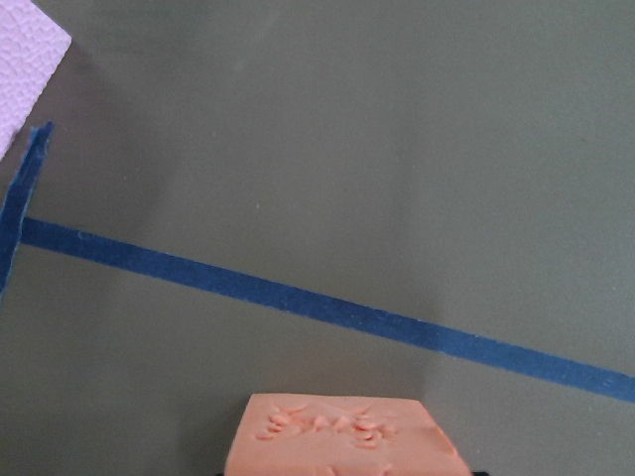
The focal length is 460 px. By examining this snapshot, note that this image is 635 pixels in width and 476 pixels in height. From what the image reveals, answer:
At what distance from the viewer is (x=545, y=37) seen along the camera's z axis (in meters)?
0.18

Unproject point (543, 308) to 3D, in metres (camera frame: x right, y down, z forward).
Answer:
(0.086, 0.026, 0.175)

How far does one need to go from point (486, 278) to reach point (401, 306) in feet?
0.11

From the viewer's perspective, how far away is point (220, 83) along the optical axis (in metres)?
0.17

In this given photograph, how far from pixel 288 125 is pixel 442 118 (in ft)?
0.19

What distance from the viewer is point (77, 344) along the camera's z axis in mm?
170

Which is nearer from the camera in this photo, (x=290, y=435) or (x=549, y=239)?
(x=290, y=435)

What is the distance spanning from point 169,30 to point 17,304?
0.12 m

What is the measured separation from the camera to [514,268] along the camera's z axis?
0.17m

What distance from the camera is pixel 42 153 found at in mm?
172

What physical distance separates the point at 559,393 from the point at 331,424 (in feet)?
0.30

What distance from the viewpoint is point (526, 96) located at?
0.582 ft

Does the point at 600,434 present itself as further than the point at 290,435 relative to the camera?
Yes

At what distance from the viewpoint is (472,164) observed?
176 millimetres

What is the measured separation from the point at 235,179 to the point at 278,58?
0.05m

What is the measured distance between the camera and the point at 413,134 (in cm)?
17.6

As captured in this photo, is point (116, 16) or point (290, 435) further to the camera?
point (116, 16)

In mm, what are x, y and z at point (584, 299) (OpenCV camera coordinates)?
(102, 23, 176)

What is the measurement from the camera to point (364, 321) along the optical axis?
6.83 inches

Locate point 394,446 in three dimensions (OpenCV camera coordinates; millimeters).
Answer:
(21, 57, 127)
